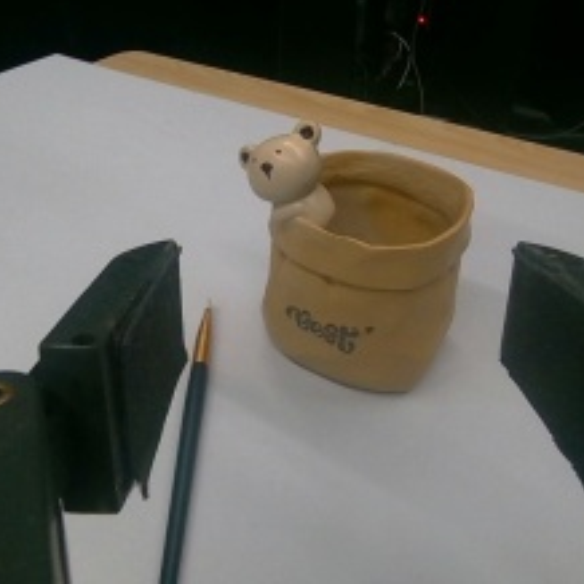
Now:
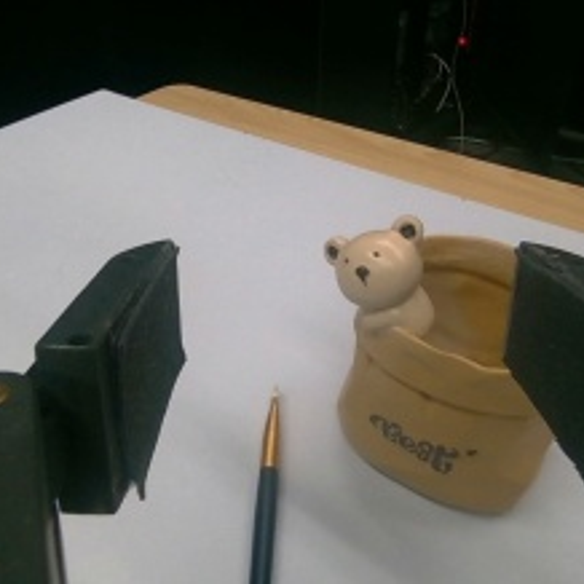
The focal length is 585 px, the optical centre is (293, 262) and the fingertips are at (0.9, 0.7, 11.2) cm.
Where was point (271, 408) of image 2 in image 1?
[204, 316]
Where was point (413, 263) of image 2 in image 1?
[311, 159]
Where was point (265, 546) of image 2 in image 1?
[192, 422]
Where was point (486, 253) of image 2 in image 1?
[387, 165]
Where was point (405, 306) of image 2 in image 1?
[307, 199]
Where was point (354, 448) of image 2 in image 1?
[275, 344]
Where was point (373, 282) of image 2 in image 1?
[276, 176]
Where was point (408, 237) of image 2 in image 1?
[307, 137]
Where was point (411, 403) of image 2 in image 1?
[317, 289]
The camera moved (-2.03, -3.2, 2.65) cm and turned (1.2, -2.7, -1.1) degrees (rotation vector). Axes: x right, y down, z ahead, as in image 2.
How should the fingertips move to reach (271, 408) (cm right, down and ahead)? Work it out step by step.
In image 1: (204, 316)
Lens distortion: small
Corrected for the turn = (204, 316) rotated by (-1.2, 2.7, 1.1) degrees = (231, 327)
Disparity in y = 327 - 408 = -81 px
Pixels from centre = 327 - 262 = 65 px
Depth = (focal length · move down - pixels from centre · move ahead) / disparity = (585 · (-3.2) - 65 · 2.65) / (-81) = (-1872 - 172.25) / (-81) = -2044.25 / (-81) = 25.2 cm
Right of the camera = (x - centre x) · depth / focal length = (271 - 293) · 25.2 / 585 = -0.9 cm
Down from the camera = (y - centre y) · depth / focal length = (408 - 262) · 25.2 / 585 = 6.3 cm
From the fingertips = (right, down, depth) - fingertips = (-0.9, 6.3, 25.2) - (0.9, 0.7, 11.2) = (-1.8, 5.6, 14.0) cm
If I closed now, would that point be between the fingertips? no
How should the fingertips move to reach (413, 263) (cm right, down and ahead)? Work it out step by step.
In image 1: (311, 159)
Lens distortion: small
Corrected for the turn = (311, 159) rotated by (-1.2, 2.7, 1.1) degrees = (340, 172)
Disparity in y = 172 - 263 = -91 px
Pixels from centre = 172 - 262 = -90 px
Depth = (focal length · move down - pixels from centre · move ahead) / disparity = (585 · (-3.2) - (-90) · 2.65) / (-91) = (-1872 - (-238.5)) / (-91) = -1633.5 / (-91) = 18.0 cm
Right of the camera = (x - centre x) · depth / focal length = (413 - 293) · 18.0 / 585 = 3.7 cm
Down from the camera = (y - centre y) · depth / focal length = (263 - 262) · 18.0 / 585 = 0.0 cm
From the fingertips = (right, down, depth) - fingertips = (3.7, 0.0, 18.0) - (0.9, 0.7, 11.2) = (2.8, -0.7, 6.8) cm
If I closed now, would that point be between the fingertips? no
